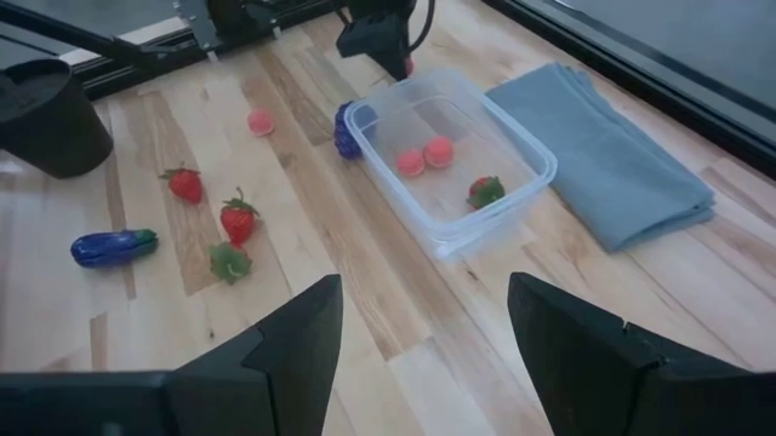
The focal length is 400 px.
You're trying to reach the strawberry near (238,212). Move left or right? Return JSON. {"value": "left"}
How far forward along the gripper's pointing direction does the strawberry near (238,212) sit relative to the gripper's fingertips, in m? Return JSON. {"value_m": 0.266}
